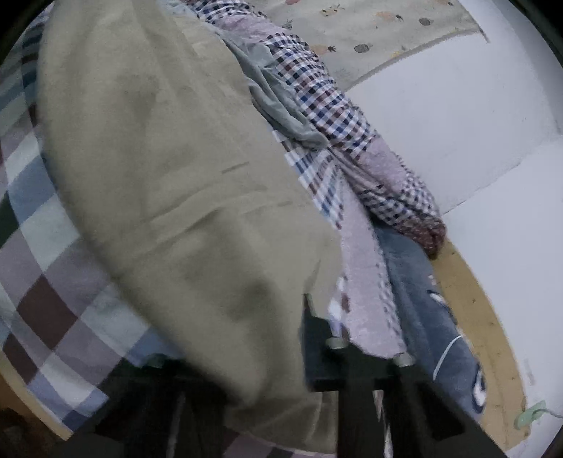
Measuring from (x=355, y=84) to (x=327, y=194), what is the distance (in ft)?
3.52

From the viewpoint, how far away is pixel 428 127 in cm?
109.7

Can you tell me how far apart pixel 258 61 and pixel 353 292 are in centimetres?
58.1

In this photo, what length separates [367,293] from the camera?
42.0 centimetres

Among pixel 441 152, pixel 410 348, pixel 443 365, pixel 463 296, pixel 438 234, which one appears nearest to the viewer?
pixel 443 365

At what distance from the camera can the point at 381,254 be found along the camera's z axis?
33.16 inches

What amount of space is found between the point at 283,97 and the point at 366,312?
0.48 metres

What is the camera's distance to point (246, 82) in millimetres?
317

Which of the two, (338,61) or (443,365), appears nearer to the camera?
(443,365)

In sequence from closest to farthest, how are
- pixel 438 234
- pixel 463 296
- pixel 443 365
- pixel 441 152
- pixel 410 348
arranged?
1. pixel 443 365
2. pixel 410 348
3. pixel 463 296
4. pixel 438 234
5. pixel 441 152

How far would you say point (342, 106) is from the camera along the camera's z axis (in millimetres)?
817

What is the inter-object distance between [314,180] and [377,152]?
561 millimetres

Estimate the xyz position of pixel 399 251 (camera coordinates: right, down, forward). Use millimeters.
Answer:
(520, 92, 873)

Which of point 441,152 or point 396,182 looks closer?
point 396,182

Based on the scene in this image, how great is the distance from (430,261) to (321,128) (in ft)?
2.99

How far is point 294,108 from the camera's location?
48.8 centimetres

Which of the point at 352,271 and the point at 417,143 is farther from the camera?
the point at 417,143

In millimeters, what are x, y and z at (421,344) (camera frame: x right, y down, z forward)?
(352, 281, 417)

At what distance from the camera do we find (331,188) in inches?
22.51

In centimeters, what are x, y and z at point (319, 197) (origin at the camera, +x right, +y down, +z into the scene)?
(7.7, -6.6, 44.7)

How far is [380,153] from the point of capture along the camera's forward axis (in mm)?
861

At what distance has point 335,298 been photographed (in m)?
0.24

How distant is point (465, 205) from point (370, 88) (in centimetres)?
105.4
